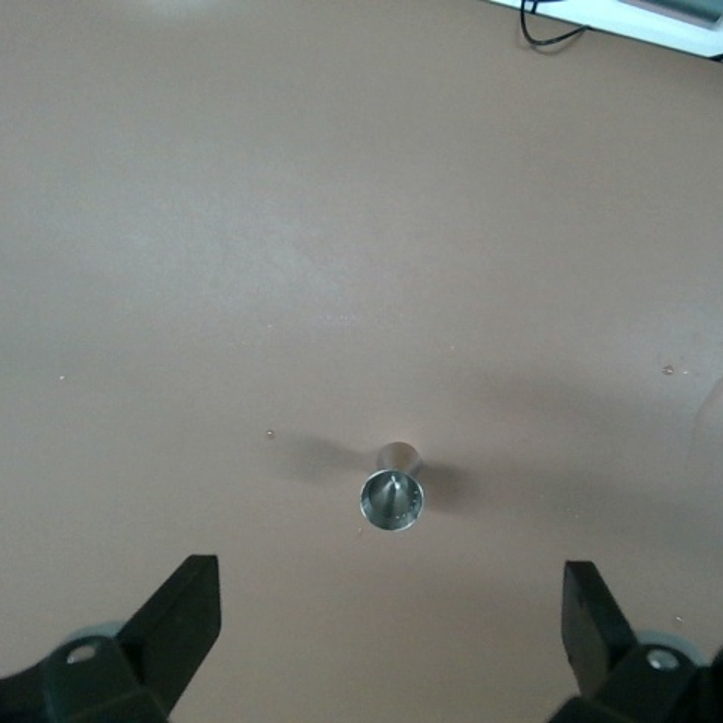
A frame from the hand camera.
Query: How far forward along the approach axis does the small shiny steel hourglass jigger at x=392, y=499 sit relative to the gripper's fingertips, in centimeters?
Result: 28.5 centimeters
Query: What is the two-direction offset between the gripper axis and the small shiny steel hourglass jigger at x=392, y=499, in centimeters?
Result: left 1.8 centimeters; down 6.5 centimeters
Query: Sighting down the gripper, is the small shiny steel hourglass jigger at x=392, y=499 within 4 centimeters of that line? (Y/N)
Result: N
